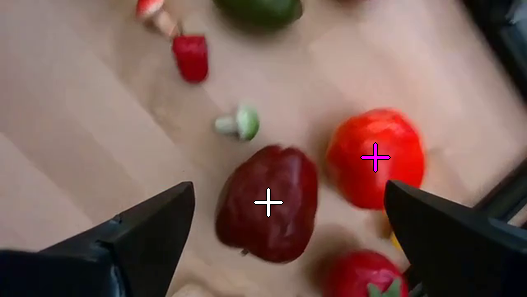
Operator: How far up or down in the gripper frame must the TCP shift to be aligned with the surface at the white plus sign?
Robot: down: 3.9 cm
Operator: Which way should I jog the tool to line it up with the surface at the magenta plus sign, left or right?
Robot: right
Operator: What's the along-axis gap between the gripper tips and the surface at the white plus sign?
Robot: 5.6 cm
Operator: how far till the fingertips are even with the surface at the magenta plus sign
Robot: 8.4 cm
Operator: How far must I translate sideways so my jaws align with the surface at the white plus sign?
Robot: left: 0.8 cm
